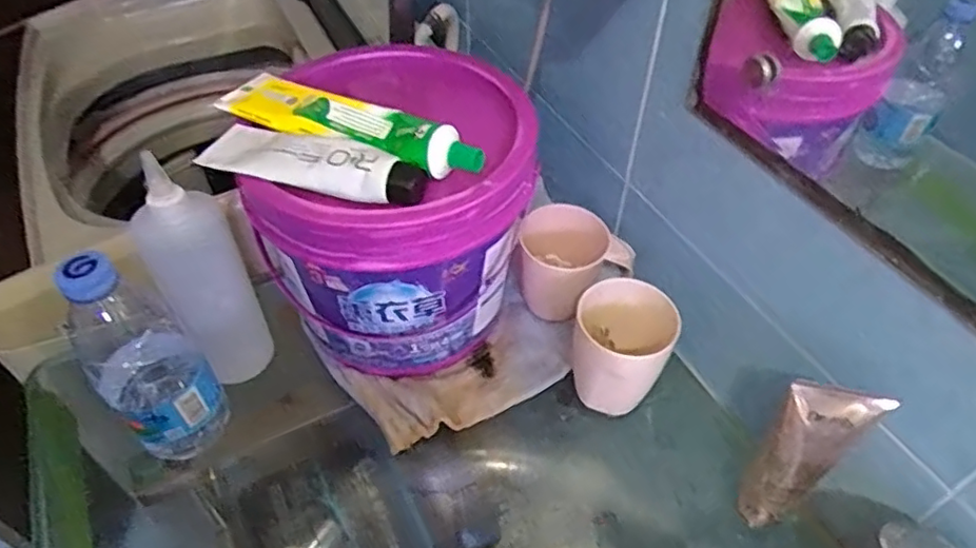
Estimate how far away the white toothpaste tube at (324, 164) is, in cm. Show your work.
Endpoints: (215, 141), (424, 191)
Physical span ≈ 14.7 cm
Span in pixels = √((424 - 215)² + (191 - 141)²) = 215 px
Focal length ≈ 650 px
Distance from the camera = focal length · physical span / span in pixels = 650 · 14.7 / 215 = 44.4 cm
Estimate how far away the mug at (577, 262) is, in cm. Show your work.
Endpoints: (564, 203), (564, 321)
Physical span ≈ 10.8 cm
Span in pixels = 321 - 203 = 118 px
Distance from the camera = focal length · physical span / span in pixels = 650 · 10.8 / 118 = 59.5 cm
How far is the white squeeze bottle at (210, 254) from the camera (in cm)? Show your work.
Endpoints: (140, 152), (254, 377)
Physical span ≈ 19.6 cm
Span in pixels = √((254 - 140)² + (377 - 152)²) = 252 px
Distance from the camera = focal length · physical span / span in pixels = 650 · 19.6 / 252 = 50.6 cm
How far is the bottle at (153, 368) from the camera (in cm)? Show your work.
Endpoints: (57, 266), (209, 444)
Physical span ≈ 17.1 cm
Span in pixels = √((209 - 57)² + (444 - 266)²) = 234 px
Distance from the camera = focal length · physical span / span in pixels = 650 · 17.1 / 234 = 47.5 cm
